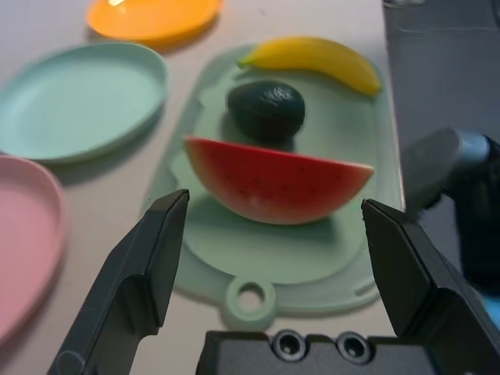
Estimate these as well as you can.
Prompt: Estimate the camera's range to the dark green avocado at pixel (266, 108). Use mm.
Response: The camera is 267 mm from the dark green avocado at pixel (266, 108).

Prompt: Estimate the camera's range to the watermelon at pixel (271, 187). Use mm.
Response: The camera is 211 mm from the watermelon at pixel (271, 187).

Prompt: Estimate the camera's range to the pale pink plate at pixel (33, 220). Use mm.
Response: The camera is 263 mm from the pale pink plate at pixel (33, 220).

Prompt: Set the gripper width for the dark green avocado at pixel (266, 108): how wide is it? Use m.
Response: Somewhere near 0.068 m.

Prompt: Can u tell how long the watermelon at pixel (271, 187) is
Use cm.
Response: About 10.7 cm, I think.

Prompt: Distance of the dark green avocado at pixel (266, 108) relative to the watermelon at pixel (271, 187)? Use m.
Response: That's roughly 0.088 m.

